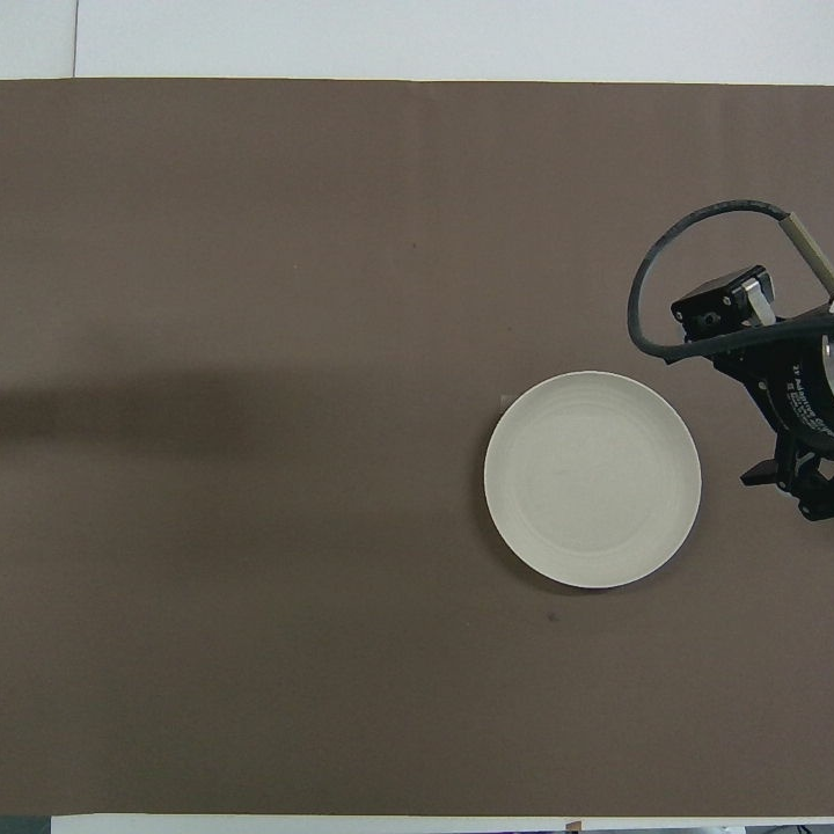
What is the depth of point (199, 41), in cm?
91.1
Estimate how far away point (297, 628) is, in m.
0.838
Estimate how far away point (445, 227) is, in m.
0.883
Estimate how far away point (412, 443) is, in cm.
85.2
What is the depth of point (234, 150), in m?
0.891
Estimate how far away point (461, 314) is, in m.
0.876
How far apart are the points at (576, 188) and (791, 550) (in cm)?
45.6
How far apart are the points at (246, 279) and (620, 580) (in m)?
0.516
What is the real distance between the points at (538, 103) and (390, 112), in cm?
16.6
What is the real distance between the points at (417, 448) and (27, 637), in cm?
45.0
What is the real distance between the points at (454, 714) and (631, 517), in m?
0.276
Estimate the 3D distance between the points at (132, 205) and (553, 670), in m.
0.681
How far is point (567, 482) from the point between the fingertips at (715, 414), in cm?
33.5
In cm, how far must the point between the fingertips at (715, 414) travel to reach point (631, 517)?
34.1
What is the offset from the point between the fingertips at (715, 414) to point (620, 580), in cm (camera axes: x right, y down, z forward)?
2.1, 17.1, 30.3
